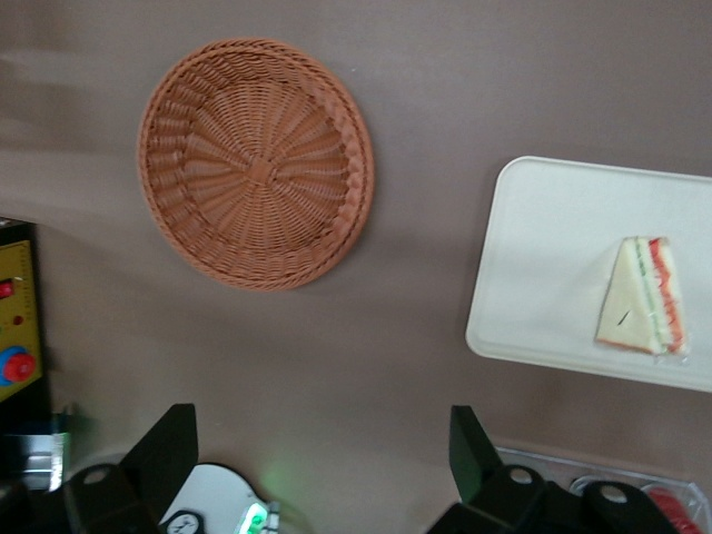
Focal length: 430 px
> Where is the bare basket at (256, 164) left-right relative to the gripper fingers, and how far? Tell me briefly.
11.6 cm to the left, roughly.
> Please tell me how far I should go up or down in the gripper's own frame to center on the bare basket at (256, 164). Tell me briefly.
Move 12.4 cm up.
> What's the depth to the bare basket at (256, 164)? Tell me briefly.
Looks like 54.6 cm.
